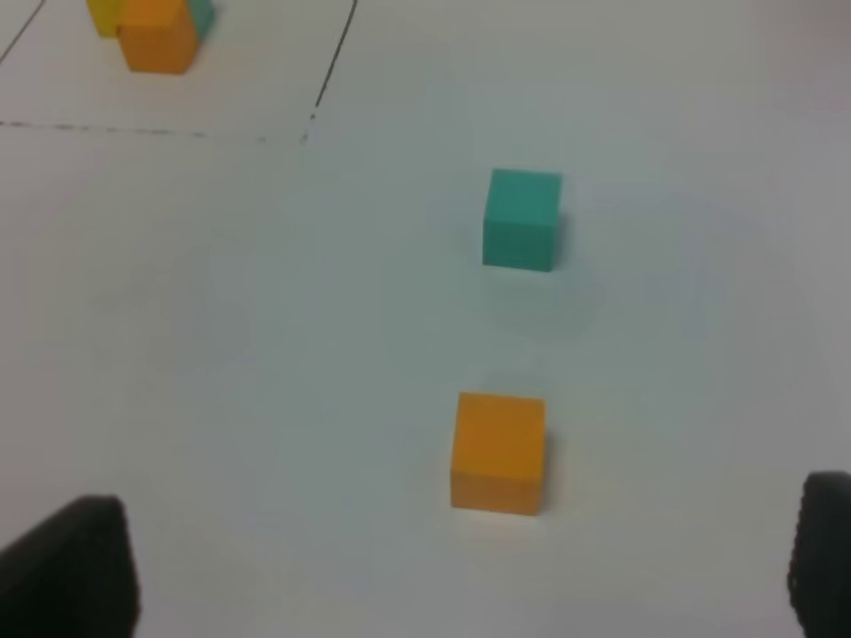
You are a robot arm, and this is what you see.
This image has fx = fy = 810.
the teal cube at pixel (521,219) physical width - 4.1 centimeters.
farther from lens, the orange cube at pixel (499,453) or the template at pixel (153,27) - The template.
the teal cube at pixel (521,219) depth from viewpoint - 44.1 centimeters.
